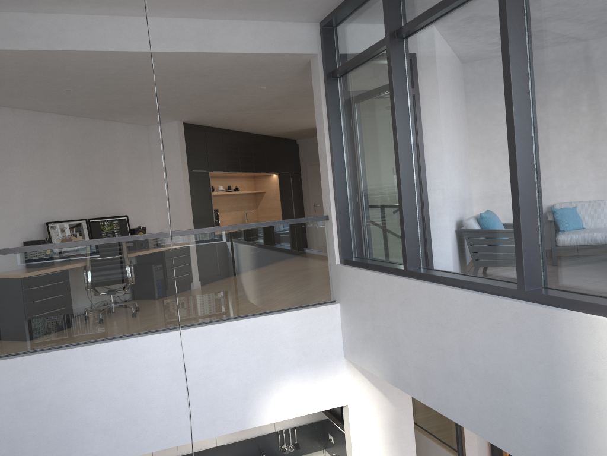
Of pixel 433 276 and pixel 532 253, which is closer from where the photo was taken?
pixel 532 253

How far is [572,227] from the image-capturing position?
2.77 meters

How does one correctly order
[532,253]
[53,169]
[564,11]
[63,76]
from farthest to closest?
[53,169] > [63,76] > [532,253] > [564,11]

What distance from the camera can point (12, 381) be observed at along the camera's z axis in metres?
4.31

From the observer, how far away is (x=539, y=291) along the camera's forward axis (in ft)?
9.55

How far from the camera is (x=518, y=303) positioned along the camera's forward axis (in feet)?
9.72

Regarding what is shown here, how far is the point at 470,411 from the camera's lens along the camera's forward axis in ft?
11.4

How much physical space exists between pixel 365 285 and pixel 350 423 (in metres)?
1.63

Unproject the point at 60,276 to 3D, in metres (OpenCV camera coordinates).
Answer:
(-2.09, 0.42, 4.52)

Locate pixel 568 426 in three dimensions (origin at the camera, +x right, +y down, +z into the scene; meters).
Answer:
(1.37, 1.02, 2.72)

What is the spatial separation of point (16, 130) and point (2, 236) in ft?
4.27

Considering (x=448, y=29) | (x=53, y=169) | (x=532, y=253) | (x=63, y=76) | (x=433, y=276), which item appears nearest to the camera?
(x=532, y=253)

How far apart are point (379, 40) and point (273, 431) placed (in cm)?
541

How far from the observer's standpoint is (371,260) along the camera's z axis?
4875 mm

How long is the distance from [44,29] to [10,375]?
9.36 feet

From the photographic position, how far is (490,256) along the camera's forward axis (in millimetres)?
3391

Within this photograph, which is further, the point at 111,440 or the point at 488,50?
the point at 111,440

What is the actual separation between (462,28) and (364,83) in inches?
54.4

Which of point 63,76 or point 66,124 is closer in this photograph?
point 63,76

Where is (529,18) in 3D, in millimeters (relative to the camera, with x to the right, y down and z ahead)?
(1243, -1155, 2897)

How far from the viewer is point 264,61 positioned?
5.31 metres

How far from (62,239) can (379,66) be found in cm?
464

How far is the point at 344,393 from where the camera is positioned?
5.37m
